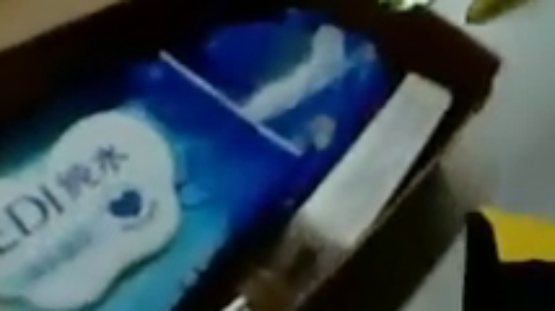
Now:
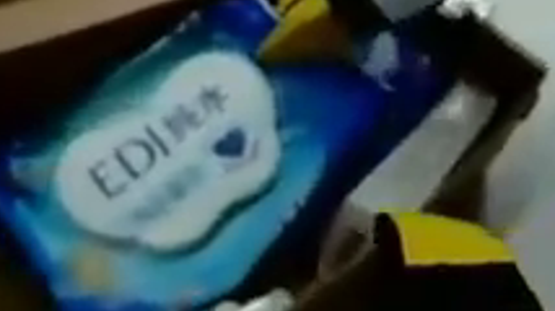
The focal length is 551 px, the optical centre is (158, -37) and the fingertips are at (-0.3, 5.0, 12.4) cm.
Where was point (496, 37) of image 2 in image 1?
[452, 28]
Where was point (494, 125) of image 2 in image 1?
[449, 122]
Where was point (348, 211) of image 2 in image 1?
[298, 229]
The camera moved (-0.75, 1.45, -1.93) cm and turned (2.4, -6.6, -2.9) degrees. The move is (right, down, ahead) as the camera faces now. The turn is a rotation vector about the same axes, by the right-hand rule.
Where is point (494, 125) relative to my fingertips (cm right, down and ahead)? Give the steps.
In image 1: (449, 122)
Lens distortion: significant, but it mostly cancels in the depth
Without the rotation = (449, 122) rotated by (-2.4, 6.6, 2.9) degrees = (531, 177)
Disparity in y = 177 - 125 = 52 px
Pixels from centre = 177 - (-37) = 214 px
Depth = (focal length * move down - pixels from centre * move ahead) / disparity = (551 * 1.45 - 214 * (-1.93)) / 52 = (798.95 - (-413.02)) / 52 = 1211.97 / 52 = 23.3 cm
Right of the camera: about 17.0 cm
Down from the camera: about 8.2 cm
Offset = (right, down, depth) - fingertips = (17.0, 8.2, 23.3) - (-0.3, 5.0, 12.4) = (17.3, 3.2, 10.9) cm
Between the fingers? no
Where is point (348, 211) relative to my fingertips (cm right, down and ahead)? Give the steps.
In image 1: (298, 229)
Lens distortion: significant, but it mostly cancels in the depth
Without the rotation = (298, 229) rotated by (-2.4, 6.6, 2.9) degrees = (357, 277)
Disparity in y = 277 - 211 = 66 px
Pixels from centre = 277 - (-37) = 314 px
Depth = (focal length * move down - pixels from centre * move ahead) / disparity = (551 * 1.45 - 314 * (-1.93)) / 66 = (798.95 - (-606.02)) / 66 = 1404.97 / 66 = 21.3 cm
Right of the camera: about 8.3 cm
Down from the camera: about 10.9 cm
Offset = (right, down, depth) - fingertips = (8.3, 10.9, 21.3) - (-0.3, 5.0, 12.4) = (8.6, 5.9, 8.9) cm
Between the fingers? no
